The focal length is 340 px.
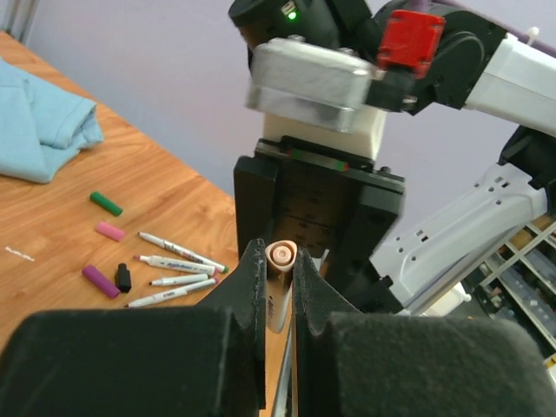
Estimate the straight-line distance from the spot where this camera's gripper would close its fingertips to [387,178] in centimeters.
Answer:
6.8

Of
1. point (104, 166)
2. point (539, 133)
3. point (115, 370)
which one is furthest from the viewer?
point (104, 166)

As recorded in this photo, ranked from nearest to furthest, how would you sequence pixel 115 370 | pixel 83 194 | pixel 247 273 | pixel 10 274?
pixel 115 370 → pixel 247 273 → pixel 10 274 → pixel 83 194

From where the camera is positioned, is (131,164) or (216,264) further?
(131,164)

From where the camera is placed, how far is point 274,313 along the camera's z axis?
14.4 cm

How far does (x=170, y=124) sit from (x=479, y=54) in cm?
60.5

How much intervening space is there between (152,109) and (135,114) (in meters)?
0.038

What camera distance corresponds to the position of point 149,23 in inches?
24.99

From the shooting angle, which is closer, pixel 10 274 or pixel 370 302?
pixel 10 274

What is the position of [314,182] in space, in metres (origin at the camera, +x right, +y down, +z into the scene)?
(0.016, -0.015, 0.175)

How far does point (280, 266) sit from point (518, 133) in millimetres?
390

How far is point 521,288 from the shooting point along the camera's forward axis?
3.746 meters

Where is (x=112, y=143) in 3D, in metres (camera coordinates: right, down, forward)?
(-0.284, -0.113, 0.560)

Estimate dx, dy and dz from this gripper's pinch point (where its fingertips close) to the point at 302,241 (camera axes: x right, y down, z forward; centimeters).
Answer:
(1.3, 0.0, 7.0)

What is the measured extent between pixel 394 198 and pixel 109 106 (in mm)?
712

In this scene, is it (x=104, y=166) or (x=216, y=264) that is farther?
(x=104, y=166)

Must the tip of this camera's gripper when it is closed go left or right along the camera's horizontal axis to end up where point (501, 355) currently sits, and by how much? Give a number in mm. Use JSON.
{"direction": "right", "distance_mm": 21}

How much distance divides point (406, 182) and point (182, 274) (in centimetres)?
47.0

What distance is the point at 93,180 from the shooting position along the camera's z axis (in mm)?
461

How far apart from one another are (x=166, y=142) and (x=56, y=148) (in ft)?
0.899

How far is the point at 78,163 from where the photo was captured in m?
0.469

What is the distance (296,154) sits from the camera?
17.0 centimetres

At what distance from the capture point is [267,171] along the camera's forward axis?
164mm

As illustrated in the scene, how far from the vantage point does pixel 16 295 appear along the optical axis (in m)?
0.287

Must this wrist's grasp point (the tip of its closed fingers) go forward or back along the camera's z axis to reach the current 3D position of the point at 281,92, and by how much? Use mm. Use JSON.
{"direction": "back", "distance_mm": 29}

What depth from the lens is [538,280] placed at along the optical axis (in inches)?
142.14

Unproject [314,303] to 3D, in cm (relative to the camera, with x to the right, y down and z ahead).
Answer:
(0.8, 2.3, 8.4)
